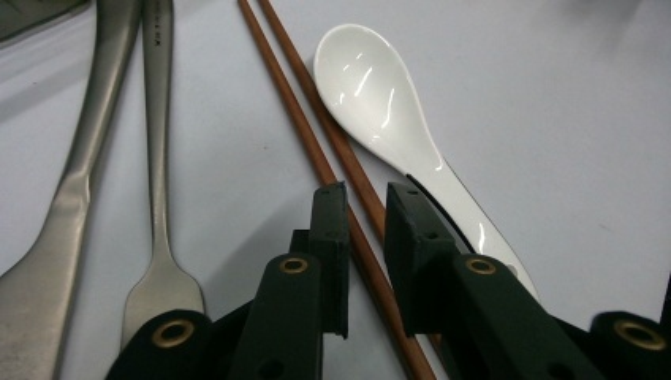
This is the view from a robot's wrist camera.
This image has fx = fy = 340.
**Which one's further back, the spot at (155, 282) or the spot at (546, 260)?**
The spot at (546, 260)

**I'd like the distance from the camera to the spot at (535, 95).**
0.180 m

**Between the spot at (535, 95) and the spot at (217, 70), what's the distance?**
0.160 m

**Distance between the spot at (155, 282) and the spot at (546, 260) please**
0.147 m

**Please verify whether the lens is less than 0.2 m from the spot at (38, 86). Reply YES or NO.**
YES

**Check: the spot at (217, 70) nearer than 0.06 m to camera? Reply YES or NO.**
NO

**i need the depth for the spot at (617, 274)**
0.142 m

